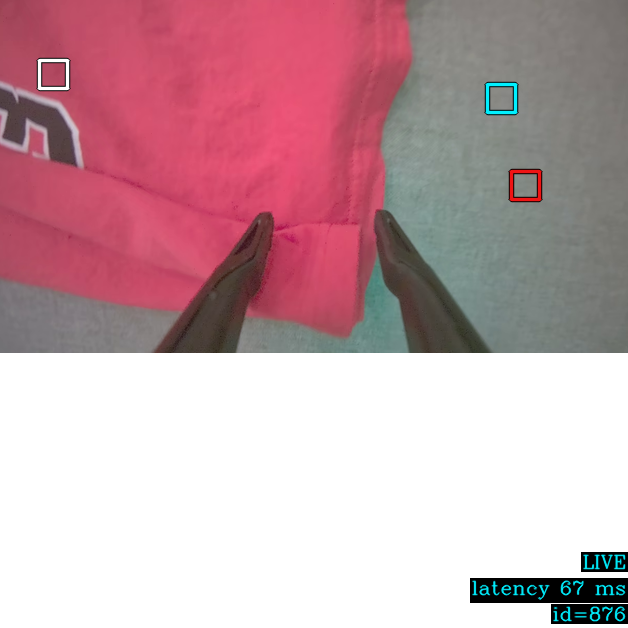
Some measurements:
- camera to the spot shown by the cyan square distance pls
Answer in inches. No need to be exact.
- approx. 5 inches
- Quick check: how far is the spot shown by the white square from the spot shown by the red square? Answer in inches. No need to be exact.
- approx. 9 inches
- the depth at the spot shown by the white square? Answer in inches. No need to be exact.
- approx. 5 inches
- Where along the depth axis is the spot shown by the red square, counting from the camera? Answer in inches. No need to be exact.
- approx. 5 inches
